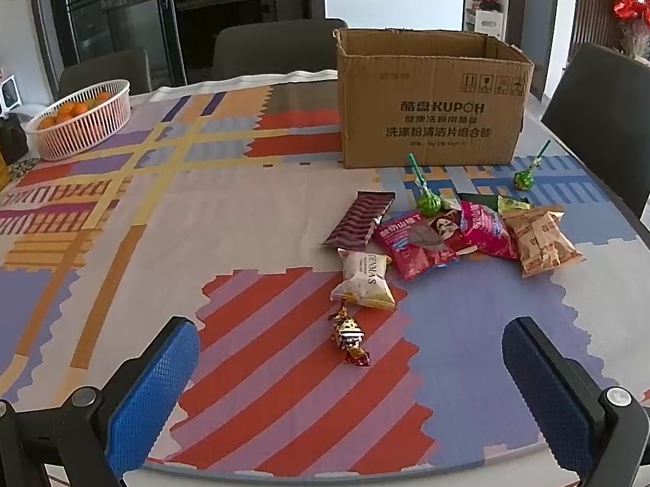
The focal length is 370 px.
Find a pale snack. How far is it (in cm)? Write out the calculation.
Position in the image: (362, 287)
Opposite edges: (362, 305), (370, 253)
Size in pixels = √((370 − 362)² + (305 − 253)²) = 53 px
Physical size ≈ 4.5 cm
Depth = focal length × physical size ÷ size in pixels = 370 × 4.5 ÷ 53 = 31.4 cm
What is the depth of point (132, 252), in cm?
35.3
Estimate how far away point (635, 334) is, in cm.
24.9
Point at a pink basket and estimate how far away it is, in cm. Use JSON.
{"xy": [64, 139], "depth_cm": 52.7}
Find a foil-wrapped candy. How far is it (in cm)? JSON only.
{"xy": [346, 333], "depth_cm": 25.9}
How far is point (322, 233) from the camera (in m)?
0.374
